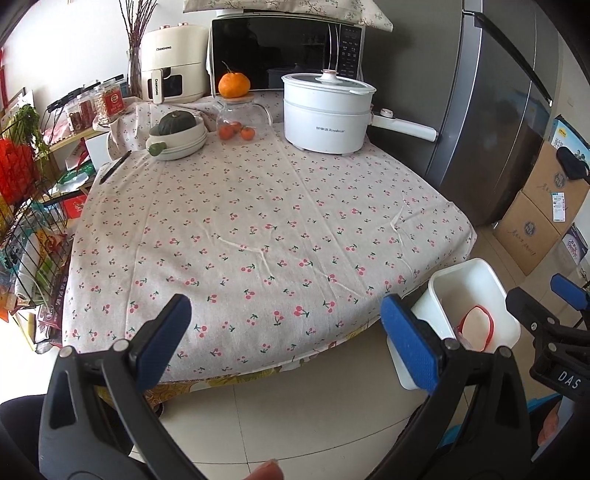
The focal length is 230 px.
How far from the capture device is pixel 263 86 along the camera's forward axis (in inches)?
22.56

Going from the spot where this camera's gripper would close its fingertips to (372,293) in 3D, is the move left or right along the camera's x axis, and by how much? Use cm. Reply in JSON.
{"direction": "right", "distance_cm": 11.5}

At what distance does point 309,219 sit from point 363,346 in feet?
1.237

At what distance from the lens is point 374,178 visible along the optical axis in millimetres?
470

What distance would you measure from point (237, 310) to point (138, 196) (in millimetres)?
338

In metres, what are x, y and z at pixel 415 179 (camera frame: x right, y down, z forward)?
(0.316, -0.129, 0.478)

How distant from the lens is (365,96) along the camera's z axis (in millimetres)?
417

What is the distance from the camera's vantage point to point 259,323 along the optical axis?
242mm

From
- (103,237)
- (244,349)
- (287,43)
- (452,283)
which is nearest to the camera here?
(244,349)

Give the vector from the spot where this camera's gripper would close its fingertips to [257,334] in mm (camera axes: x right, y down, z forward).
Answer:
(-32, 81, 108)

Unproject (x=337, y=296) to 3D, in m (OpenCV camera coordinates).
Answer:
(0.065, 0.080, 0.269)

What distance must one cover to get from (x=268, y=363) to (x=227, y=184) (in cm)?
33.4

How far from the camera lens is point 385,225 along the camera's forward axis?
364mm

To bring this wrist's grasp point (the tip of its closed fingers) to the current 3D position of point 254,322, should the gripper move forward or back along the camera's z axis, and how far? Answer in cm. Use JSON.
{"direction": "forward", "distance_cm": 11.2}

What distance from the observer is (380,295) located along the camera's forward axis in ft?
0.907

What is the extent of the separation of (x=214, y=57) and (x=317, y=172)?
1.463ft

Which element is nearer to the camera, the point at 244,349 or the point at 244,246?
the point at 244,349

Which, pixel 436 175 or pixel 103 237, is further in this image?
pixel 436 175

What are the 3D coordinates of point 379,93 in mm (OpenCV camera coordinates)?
(378, -559, 729)

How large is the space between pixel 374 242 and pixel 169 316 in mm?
317

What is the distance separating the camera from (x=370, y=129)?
858 millimetres

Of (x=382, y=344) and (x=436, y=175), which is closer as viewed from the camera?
(x=382, y=344)

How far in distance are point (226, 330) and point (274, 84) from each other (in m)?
0.655

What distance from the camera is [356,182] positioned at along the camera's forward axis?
454 millimetres

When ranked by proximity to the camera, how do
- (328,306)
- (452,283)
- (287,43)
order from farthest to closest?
(287,43) → (452,283) → (328,306)

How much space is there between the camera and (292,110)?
1.572 ft

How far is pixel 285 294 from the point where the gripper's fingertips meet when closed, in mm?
143
